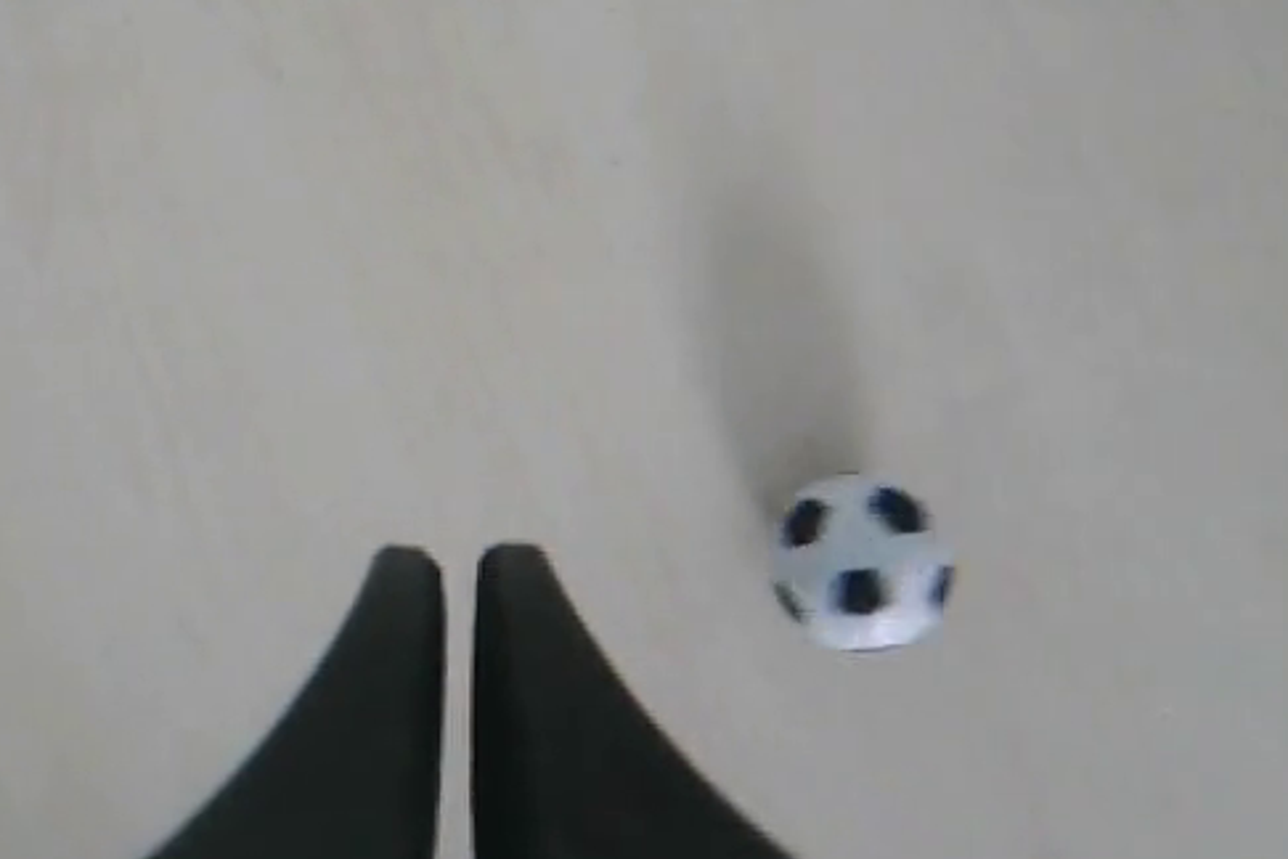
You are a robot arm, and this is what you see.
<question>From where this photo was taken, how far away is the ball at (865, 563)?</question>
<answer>26.7 centimeters</answer>
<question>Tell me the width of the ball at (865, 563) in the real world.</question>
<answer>3.7 centimeters</answer>
